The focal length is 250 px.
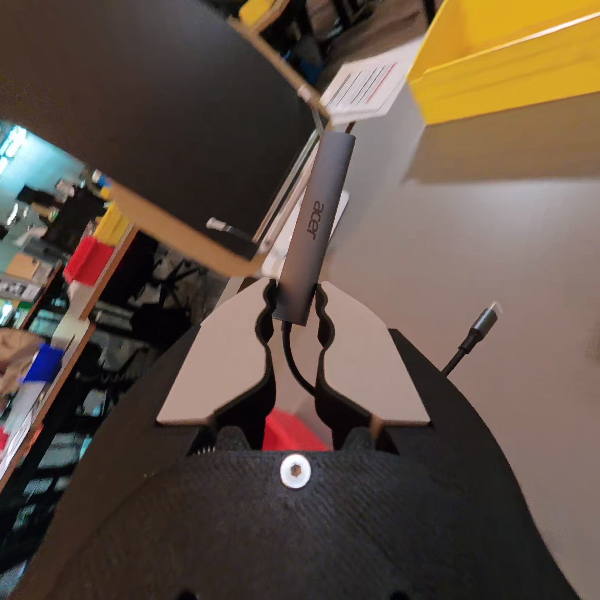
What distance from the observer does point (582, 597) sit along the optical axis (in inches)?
7.91

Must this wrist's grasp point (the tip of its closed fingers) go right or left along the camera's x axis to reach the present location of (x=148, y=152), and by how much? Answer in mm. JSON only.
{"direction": "left", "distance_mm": 211}

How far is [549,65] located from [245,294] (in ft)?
1.675

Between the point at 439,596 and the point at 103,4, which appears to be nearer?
the point at 439,596

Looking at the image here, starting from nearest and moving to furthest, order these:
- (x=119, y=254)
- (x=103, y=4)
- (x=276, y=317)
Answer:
(x=276, y=317)
(x=103, y=4)
(x=119, y=254)

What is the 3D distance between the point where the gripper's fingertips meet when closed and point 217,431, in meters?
0.093

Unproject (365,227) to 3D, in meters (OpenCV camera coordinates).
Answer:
(0.127, -0.139, 0.484)

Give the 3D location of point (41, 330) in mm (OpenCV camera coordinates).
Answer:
(-4621, 549, 4493)

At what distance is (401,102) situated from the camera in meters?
0.559

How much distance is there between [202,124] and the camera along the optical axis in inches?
14.63

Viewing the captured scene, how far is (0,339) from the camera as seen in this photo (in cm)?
168.0

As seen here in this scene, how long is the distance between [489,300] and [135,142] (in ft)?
1.699

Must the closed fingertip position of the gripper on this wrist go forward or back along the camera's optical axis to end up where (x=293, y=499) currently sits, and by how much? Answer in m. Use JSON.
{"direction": "back", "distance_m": 0.098}

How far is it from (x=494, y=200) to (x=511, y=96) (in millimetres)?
172

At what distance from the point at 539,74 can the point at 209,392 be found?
1.820 feet

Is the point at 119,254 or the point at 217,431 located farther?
the point at 119,254

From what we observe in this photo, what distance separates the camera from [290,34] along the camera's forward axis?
2297mm

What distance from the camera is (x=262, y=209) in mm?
410

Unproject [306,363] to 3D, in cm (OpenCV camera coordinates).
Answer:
(1.1, 11.2, 44.5)

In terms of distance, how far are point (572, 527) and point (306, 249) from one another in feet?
1.085

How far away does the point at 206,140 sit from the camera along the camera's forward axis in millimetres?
375

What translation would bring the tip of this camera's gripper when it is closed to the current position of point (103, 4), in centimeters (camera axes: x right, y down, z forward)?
(-26.0, -38.4, 19.1)

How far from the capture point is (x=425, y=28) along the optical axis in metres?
1.785

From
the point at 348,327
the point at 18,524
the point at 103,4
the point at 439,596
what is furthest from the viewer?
the point at 18,524

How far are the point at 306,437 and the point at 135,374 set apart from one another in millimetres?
2596

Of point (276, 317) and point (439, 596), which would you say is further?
point (276, 317)

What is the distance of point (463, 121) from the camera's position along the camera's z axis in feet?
1.460
